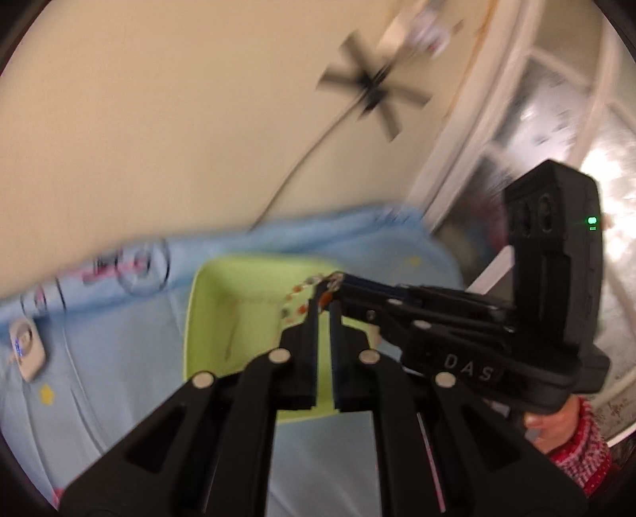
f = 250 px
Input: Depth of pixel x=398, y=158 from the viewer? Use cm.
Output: 43.1 cm
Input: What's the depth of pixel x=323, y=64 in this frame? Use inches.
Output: 8.6 in
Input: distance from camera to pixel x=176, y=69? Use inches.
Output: 5.6 in
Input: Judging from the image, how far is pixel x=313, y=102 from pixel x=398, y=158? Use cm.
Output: 23.8 cm
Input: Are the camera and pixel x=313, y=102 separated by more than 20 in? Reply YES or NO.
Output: NO
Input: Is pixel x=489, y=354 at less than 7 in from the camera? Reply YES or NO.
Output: YES
